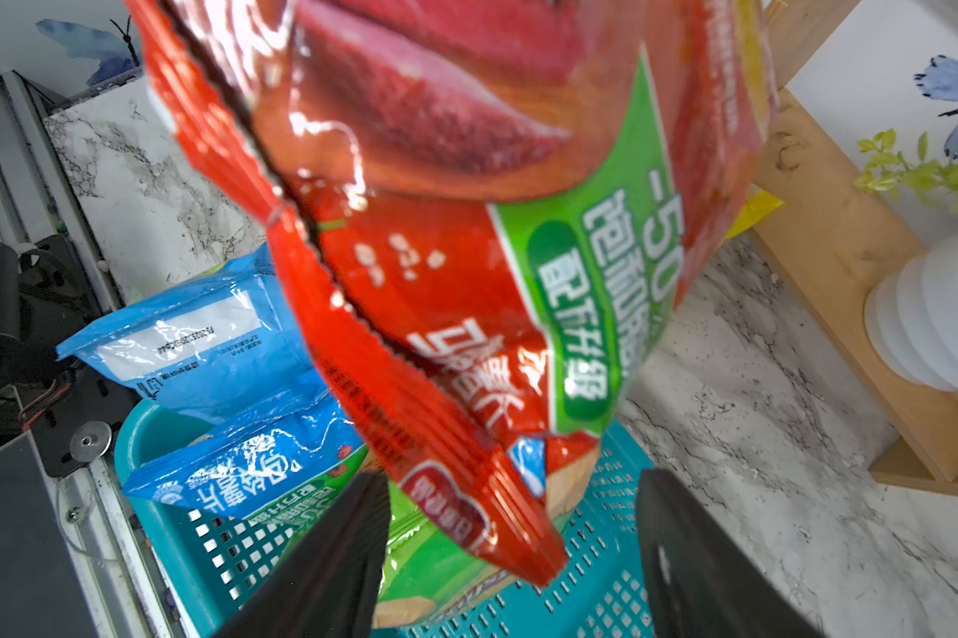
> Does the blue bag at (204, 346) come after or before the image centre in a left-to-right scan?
before
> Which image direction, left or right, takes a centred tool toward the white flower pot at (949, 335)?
right
